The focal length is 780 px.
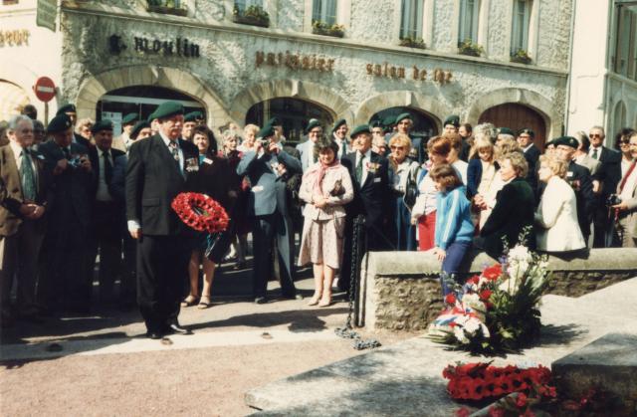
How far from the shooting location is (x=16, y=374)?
571 centimetres

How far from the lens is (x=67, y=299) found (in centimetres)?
795

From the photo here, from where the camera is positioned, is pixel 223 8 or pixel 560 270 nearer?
pixel 560 270

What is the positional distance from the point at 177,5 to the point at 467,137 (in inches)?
367

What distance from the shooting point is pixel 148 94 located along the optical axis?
18.1 meters

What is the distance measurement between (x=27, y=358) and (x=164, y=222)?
5.05 feet

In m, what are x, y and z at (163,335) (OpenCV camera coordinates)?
(-1.37, 1.13, 6.93)

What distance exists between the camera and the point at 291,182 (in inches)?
361

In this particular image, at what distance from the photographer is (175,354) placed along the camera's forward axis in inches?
250

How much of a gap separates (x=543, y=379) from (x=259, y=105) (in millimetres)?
16029

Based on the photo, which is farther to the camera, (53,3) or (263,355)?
(53,3)

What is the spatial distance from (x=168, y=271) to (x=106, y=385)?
5.01 ft

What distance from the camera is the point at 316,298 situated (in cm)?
862

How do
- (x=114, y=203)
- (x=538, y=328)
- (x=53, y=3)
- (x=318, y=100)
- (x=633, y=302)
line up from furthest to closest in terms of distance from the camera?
(x=318, y=100) → (x=53, y=3) → (x=114, y=203) → (x=633, y=302) → (x=538, y=328)

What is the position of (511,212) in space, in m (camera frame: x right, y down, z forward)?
(1.80, 0.04, 7.33)

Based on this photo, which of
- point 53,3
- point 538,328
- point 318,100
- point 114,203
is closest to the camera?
point 538,328

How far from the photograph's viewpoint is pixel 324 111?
20734mm

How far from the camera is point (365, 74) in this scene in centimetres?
2089

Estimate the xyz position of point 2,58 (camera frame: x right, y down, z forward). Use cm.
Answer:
(-710, -338, 1762)

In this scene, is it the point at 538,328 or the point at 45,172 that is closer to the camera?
the point at 538,328

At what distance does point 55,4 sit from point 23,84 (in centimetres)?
205

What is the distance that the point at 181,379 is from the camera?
5.70m

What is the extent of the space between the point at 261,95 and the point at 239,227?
10.3 metres
